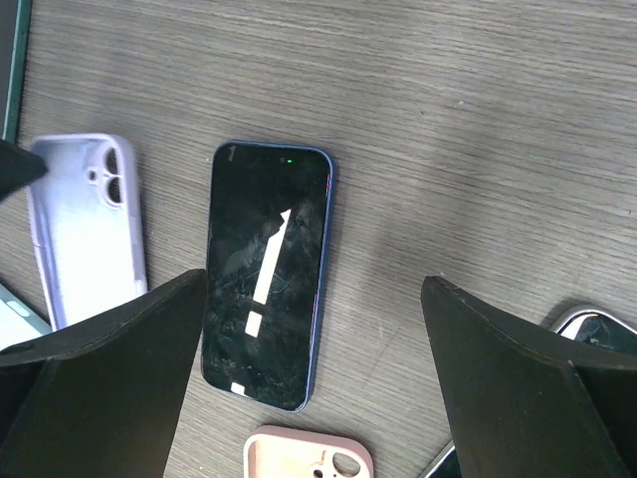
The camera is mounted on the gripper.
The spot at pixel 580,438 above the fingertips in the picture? No.
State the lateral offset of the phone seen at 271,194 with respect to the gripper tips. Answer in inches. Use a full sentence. Relative to the jaws, the side-to-side position of the phone seen at 271,194 is 1 in left.
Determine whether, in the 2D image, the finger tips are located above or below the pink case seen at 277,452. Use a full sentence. The finger tips appear above the pink case seen at 277,452 in the 2D image.
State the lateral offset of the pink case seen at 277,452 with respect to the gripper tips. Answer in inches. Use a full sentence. Relative to the jaws, the side-to-side position of the pink case seen at 277,452 is 1 in left.
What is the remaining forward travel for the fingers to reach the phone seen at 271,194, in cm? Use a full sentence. In the pointing direction, the distance still to close between the jaws and the phone seen at 271,194 is 7 cm.
